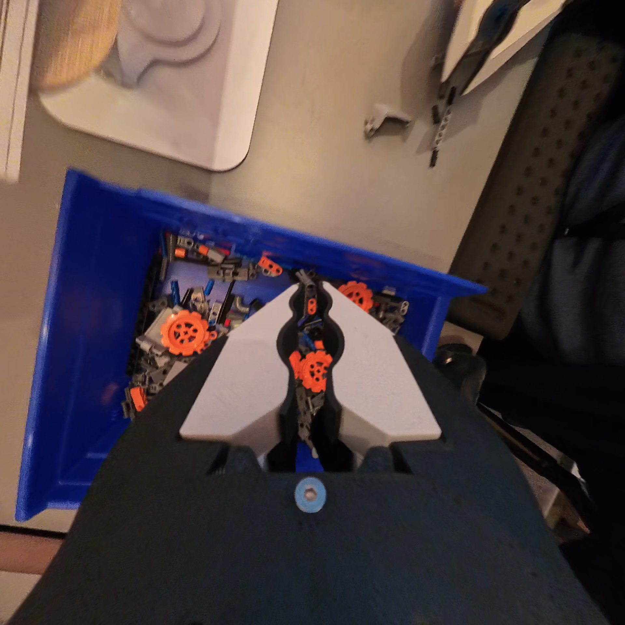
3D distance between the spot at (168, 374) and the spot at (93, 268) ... 11 cm
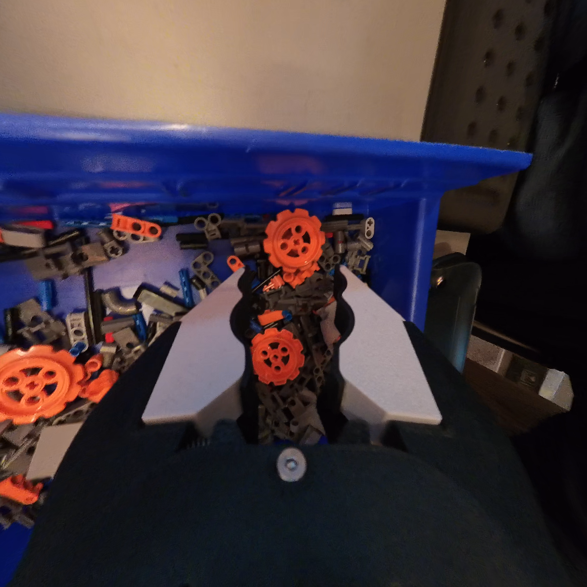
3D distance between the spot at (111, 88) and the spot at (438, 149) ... 16 cm
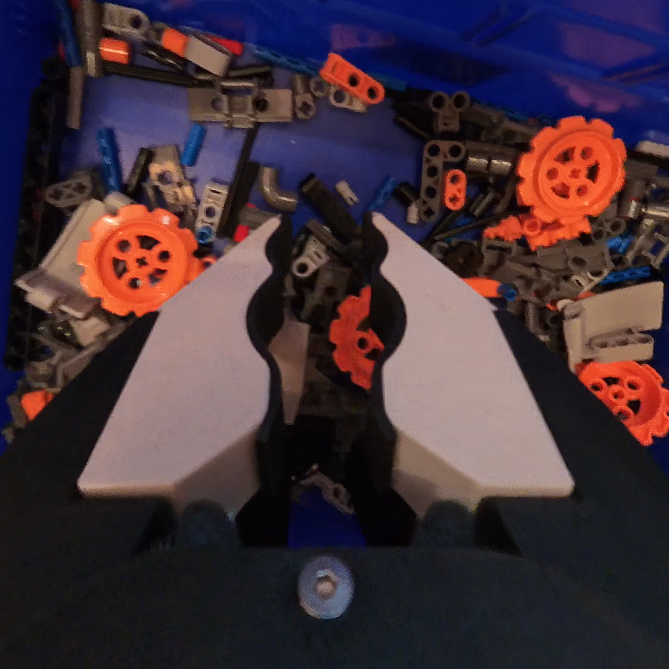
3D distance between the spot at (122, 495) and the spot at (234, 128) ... 14 cm
